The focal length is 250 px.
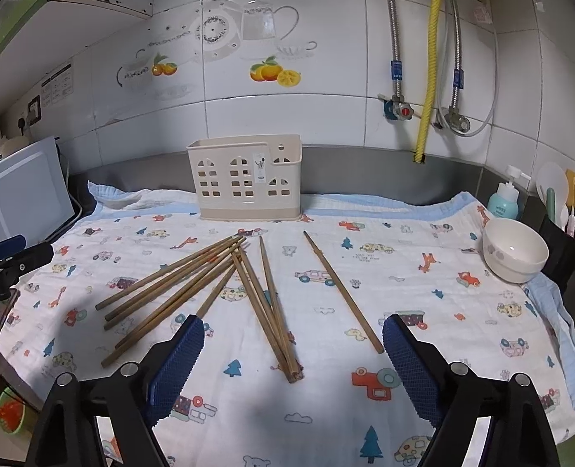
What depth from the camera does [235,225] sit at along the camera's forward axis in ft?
1.448

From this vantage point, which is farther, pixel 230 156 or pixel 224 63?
pixel 224 63

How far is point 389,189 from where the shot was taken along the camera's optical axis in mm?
513

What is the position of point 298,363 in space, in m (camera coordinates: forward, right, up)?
(0.212, 0.010, -0.119)

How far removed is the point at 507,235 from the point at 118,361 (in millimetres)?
578

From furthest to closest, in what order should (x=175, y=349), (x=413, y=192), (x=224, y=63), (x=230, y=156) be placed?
(x=413, y=192) → (x=224, y=63) → (x=230, y=156) → (x=175, y=349)

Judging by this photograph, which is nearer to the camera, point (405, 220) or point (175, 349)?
point (175, 349)

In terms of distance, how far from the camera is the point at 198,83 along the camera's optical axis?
44.2cm

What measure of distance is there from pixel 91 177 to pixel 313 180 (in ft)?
1.964

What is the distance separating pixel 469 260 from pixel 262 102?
1.560 ft

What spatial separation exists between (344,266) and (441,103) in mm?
405

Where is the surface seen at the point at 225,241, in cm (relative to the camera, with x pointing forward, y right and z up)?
(39.0, -9.7, -1.1)

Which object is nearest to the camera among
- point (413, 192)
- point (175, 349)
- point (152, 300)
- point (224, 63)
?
point (175, 349)

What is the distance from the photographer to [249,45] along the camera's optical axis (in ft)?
1.311

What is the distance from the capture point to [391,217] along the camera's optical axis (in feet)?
1.492

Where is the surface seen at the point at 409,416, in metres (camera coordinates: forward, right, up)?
(0.153, 0.102, -0.151)

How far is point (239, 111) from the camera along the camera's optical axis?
47.4cm

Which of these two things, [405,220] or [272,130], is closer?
[405,220]

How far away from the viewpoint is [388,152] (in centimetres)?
47.7

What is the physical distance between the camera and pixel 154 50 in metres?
0.395

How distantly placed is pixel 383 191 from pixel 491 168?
0.292 m

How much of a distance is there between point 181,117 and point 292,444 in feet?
1.915

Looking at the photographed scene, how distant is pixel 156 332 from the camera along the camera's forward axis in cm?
24.0
